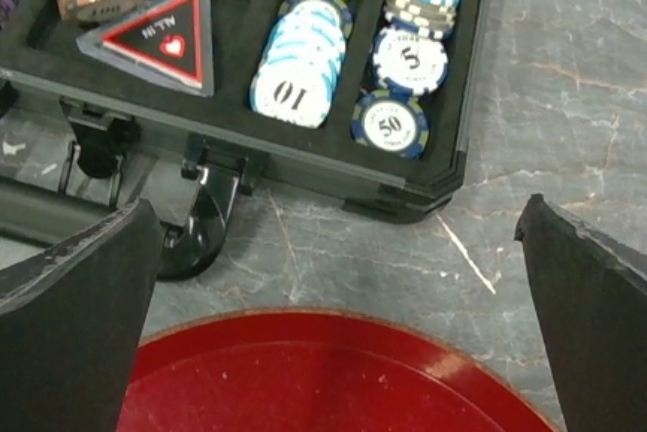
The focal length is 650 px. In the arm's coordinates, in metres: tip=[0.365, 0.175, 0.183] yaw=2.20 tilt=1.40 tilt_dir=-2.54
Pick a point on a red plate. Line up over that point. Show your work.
Red plate: pixel (314, 410)
Spot straight below the gripper: (282, 357)
Gap right in the picture: about 0.015 m
Gap up in the picture: about -0.022 m
Picture right, in the arm's axes = (cos(yaw), sin(yaw)) = (cos(2.20), sin(2.20)) = (-0.589, 0.808)
Picture up, in the arm's axes = (-sin(yaw), cos(yaw)) = (-0.808, -0.589)
Move = gap right * picture right + gap up * picture up = 0.015 * (-0.589, 0.808) + (-0.022) * (-0.808, -0.589) = (0.009, 0.025) m
Target = tip + move = (0.365, 0.175) + (0.009, 0.025) = (0.374, 0.200) m
Distance to move = sqrt(0.009^2 + 0.025^2) = 0.027 m
Already lined up (within 0.02 m)? 0.027 >= 0.02, so no
